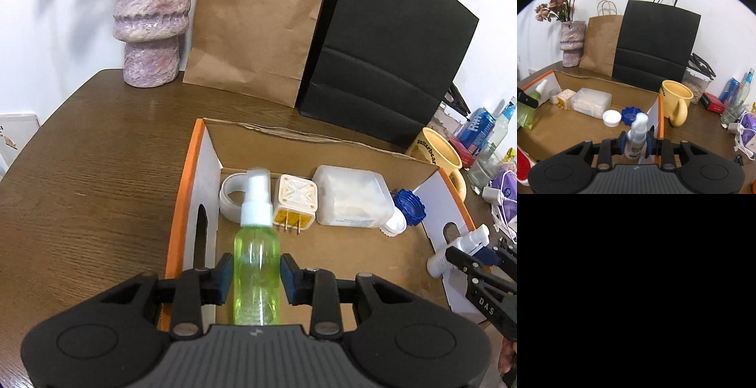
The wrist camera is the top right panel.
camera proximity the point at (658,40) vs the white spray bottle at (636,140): the white spray bottle at (636,140)
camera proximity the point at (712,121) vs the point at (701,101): the point at (712,121)
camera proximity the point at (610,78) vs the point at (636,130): the point at (636,130)
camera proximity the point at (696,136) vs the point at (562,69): the point at (696,136)
